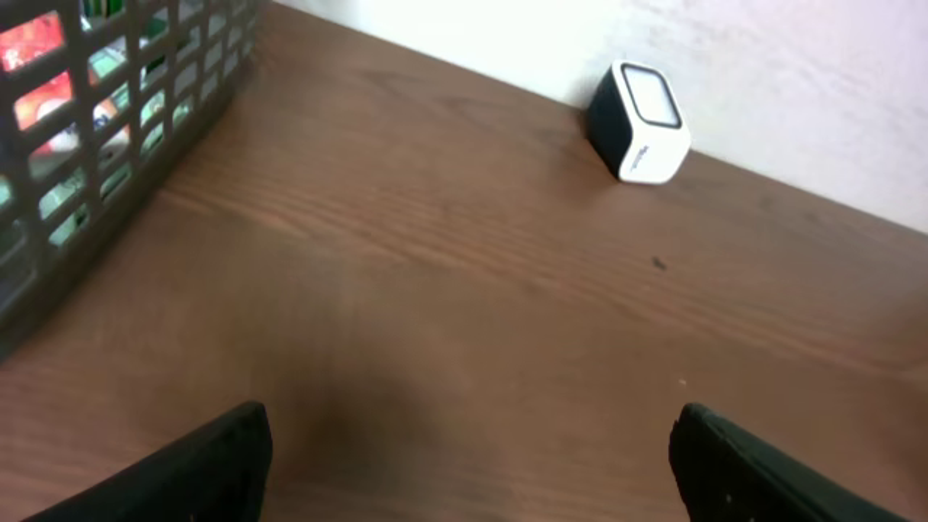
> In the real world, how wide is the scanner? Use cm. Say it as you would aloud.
eleven centimetres
